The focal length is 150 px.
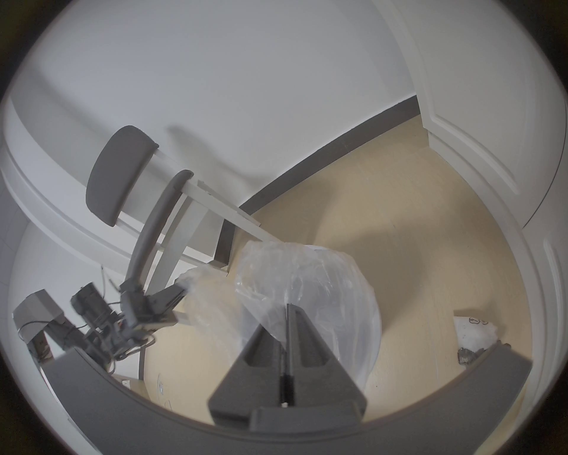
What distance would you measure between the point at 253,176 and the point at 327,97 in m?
0.48

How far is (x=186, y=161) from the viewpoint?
62.2cm

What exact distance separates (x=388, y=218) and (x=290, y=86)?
0.54 meters

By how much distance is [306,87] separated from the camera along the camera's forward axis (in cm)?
41.8

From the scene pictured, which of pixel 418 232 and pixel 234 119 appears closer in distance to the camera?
pixel 418 232

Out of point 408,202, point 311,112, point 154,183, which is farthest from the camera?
point 154,183

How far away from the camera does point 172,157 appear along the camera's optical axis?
591mm

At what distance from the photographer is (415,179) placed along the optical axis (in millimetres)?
367

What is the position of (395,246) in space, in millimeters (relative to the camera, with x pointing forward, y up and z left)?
(340, -48, -287)

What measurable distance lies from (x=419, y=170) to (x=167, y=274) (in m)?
0.75

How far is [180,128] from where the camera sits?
1.624 ft

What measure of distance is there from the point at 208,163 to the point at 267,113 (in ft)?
1.17

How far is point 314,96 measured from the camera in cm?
44.3

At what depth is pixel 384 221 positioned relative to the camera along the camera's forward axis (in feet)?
1.28

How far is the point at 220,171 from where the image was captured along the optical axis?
2.254ft

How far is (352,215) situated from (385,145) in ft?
1.11

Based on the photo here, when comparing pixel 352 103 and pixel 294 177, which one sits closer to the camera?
pixel 352 103

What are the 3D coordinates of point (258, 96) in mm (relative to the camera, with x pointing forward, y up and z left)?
(440, 470, 92)

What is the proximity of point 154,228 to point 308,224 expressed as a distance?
1.586 feet

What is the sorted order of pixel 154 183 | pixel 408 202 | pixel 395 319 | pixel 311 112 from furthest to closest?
pixel 154 183 > pixel 311 112 > pixel 408 202 > pixel 395 319

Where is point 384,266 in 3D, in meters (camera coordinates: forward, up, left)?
(0.339, -0.097, -0.253)

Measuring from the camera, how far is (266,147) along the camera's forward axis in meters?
0.61
